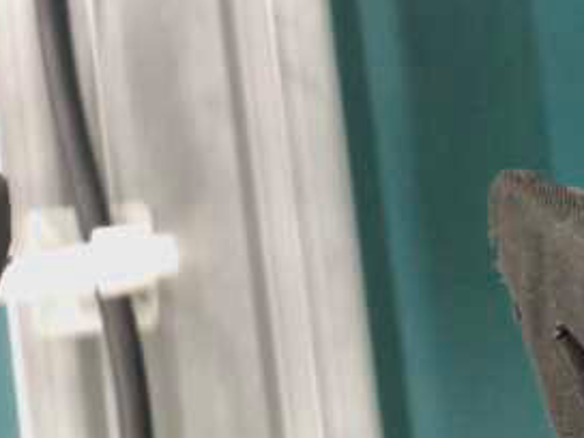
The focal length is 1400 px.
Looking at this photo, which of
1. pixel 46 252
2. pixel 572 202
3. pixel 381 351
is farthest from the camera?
pixel 381 351

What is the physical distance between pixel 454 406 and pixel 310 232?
0.168 ft

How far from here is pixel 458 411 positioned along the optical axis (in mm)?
264

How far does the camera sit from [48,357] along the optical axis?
0.758ft

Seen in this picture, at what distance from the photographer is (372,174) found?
263 mm

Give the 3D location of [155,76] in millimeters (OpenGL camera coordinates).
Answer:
(-23, 24, -233)

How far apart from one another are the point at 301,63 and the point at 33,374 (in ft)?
0.225

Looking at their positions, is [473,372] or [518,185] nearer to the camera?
[518,185]

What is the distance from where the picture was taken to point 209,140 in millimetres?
234

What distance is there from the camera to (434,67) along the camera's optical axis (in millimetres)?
265

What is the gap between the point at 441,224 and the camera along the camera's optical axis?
10.41 inches

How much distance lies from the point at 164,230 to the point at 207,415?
1.24 inches

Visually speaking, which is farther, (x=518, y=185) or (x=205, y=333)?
(x=205, y=333)

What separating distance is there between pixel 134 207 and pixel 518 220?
3.81 inches

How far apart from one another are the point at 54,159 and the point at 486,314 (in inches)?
3.47

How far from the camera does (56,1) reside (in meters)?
0.231

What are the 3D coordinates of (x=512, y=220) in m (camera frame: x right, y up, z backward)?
(0.024, 0.000, -0.152)

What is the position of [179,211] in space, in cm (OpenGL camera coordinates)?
(-1.9, 0.1, -23.3)

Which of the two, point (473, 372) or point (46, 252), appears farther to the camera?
point (473, 372)

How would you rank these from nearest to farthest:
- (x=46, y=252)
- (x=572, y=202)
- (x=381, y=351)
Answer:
(x=572, y=202) < (x=46, y=252) < (x=381, y=351)

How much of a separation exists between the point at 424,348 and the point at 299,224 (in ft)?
0.142

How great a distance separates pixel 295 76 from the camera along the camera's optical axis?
23.6 centimetres

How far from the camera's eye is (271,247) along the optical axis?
0.772ft
